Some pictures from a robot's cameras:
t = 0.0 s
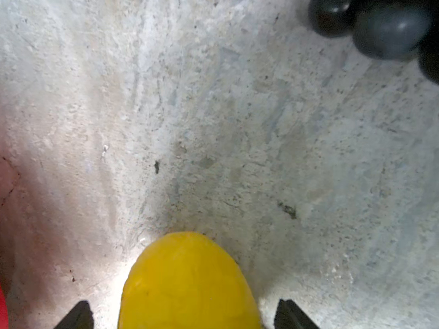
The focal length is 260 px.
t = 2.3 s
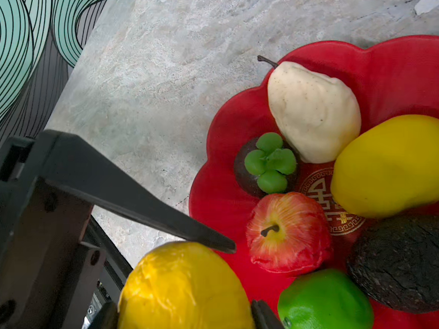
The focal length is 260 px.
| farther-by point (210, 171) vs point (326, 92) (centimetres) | 5.7 |
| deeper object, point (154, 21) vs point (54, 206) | point (154, 21) |
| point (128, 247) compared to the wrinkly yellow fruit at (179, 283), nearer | wrinkly yellow fruit at (179, 283) |
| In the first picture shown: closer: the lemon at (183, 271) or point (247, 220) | lemon at (183, 271) |
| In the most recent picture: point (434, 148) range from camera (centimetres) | 18.9 |
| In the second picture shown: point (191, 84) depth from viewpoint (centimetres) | 37.6 |
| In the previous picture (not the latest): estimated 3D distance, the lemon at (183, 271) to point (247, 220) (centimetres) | 4.3 |
